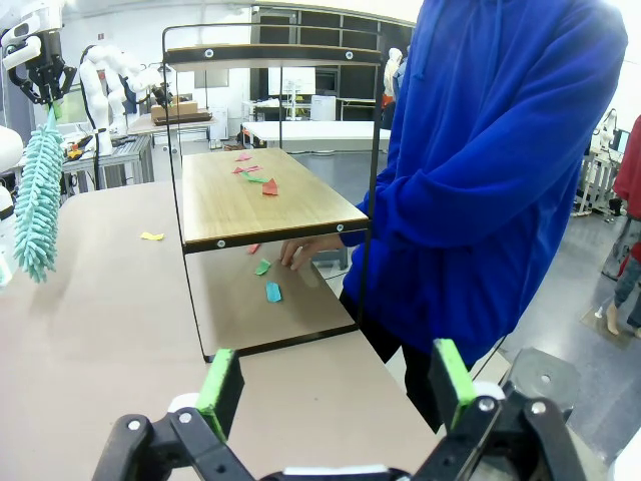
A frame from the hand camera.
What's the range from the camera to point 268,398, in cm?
36.9 centimeters
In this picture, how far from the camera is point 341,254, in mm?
2370 millimeters
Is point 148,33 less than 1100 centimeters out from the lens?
Yes
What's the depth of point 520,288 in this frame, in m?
0.417 meters
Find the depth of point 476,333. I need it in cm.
47.1 centimeters
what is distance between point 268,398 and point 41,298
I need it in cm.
44.7 centimeters
